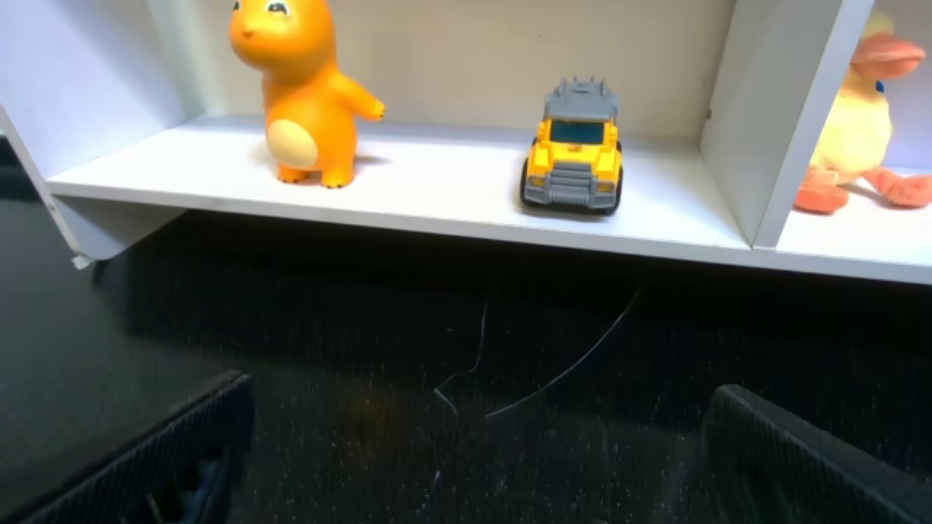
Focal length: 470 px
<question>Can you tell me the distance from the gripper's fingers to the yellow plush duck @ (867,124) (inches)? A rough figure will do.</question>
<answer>About 14 in straight-line.</answer>
